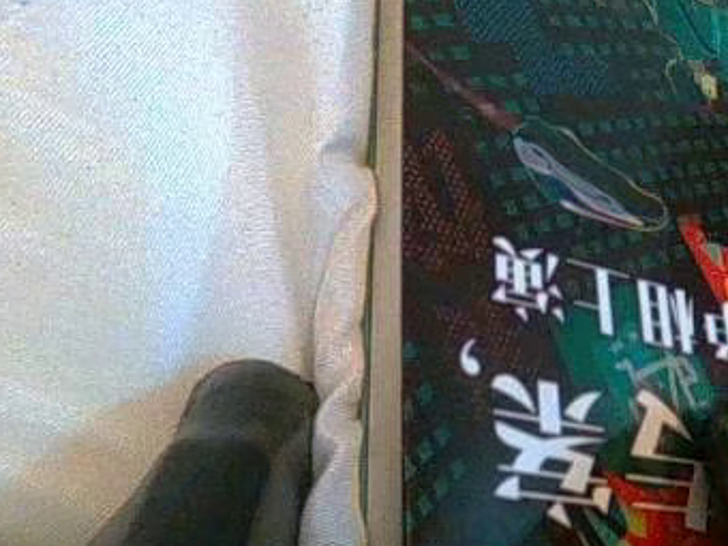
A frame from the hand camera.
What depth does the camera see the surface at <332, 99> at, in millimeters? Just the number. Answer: 118
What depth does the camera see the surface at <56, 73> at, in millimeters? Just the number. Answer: 108
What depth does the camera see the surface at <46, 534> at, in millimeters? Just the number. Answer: 87
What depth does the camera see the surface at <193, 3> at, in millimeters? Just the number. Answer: 120
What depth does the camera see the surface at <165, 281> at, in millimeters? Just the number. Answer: 104
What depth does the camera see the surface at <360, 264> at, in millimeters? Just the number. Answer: 106
